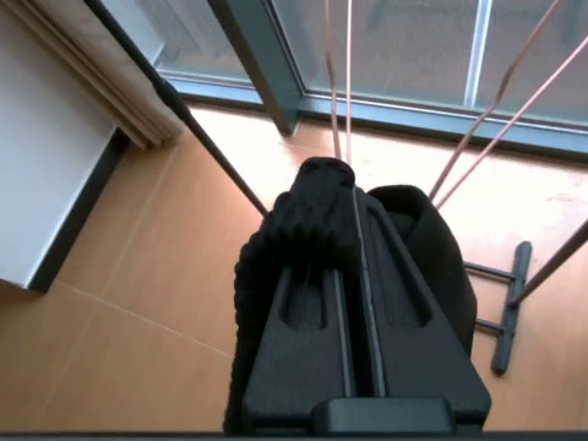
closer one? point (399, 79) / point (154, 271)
point (399, 79)

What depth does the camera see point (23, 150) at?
approximately 4.6 ft

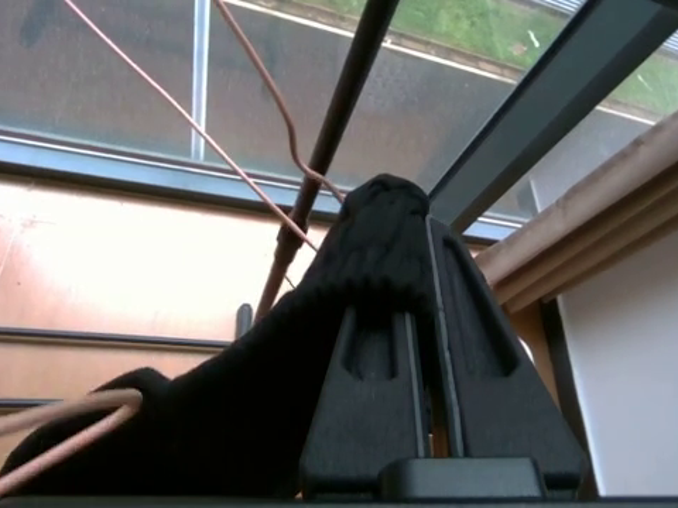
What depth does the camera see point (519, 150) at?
approximately 3.6 ft

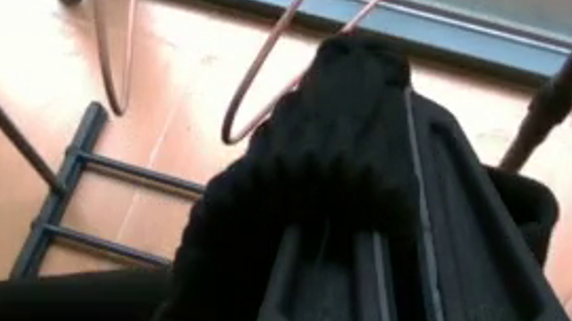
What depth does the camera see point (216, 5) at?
approximately 5.1 ft

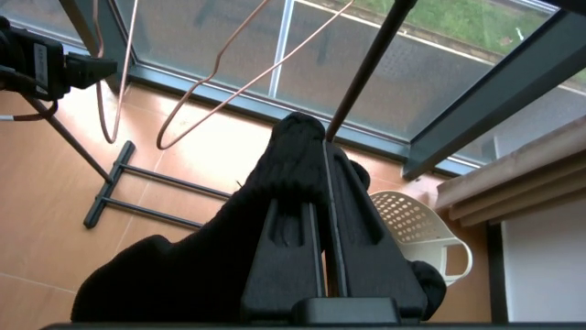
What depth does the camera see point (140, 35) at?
approximately 4.2 ft

